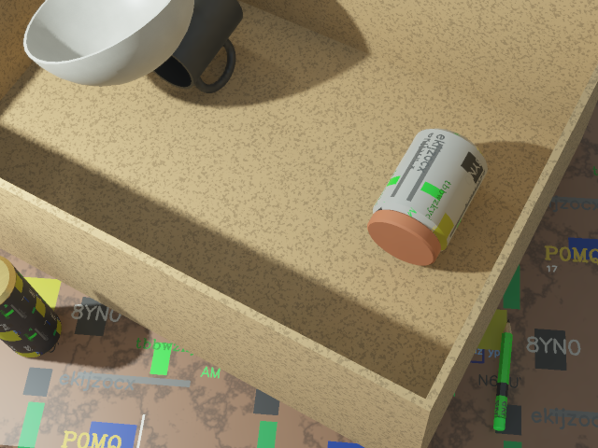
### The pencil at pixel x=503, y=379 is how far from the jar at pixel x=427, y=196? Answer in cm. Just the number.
18.3

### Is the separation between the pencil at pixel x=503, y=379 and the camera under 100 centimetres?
yes

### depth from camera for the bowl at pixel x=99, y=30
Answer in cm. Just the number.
92.4

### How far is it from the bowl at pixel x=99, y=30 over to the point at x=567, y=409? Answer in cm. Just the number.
60.5

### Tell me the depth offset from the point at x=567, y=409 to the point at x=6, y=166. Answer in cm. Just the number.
15.7

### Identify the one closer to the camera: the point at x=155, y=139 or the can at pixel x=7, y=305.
can at pixel x=7, y=305

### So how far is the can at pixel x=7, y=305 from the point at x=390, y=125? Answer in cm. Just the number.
43.6

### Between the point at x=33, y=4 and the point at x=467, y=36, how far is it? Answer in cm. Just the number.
47.8

